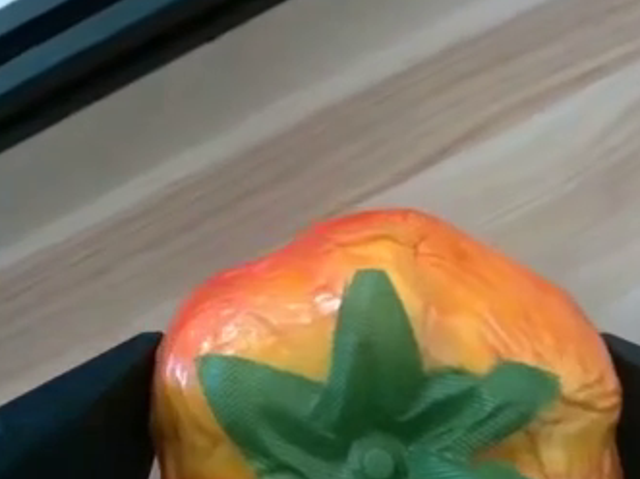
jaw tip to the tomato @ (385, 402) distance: 3.5 cm
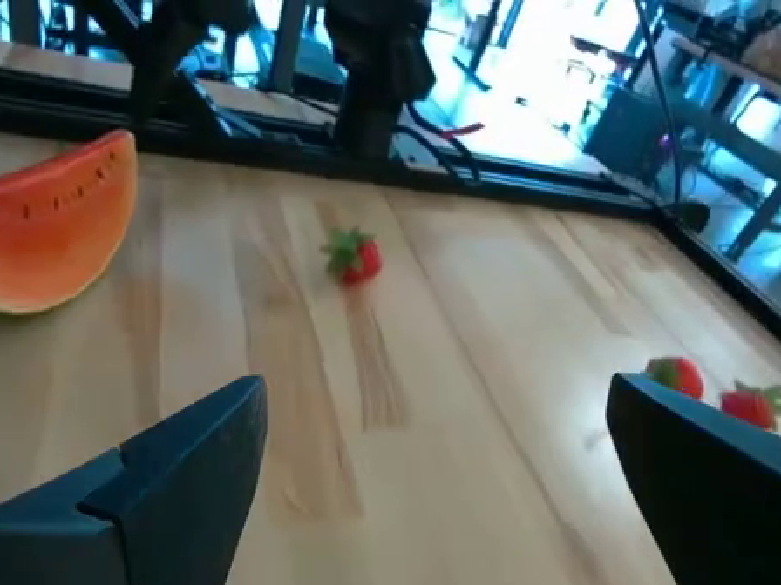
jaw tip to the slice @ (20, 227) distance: 24.2 cm
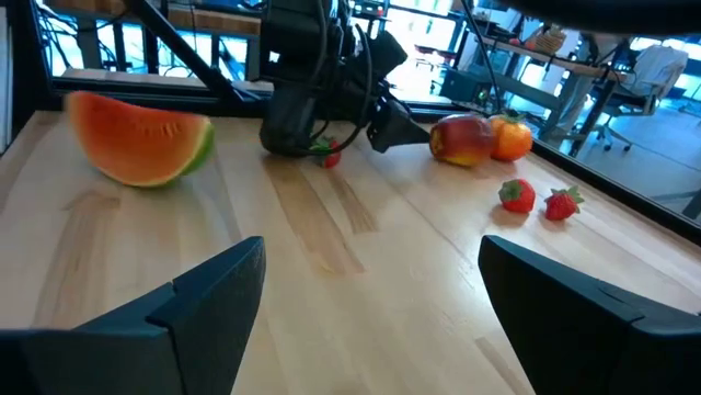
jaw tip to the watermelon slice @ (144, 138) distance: 27.2 cm
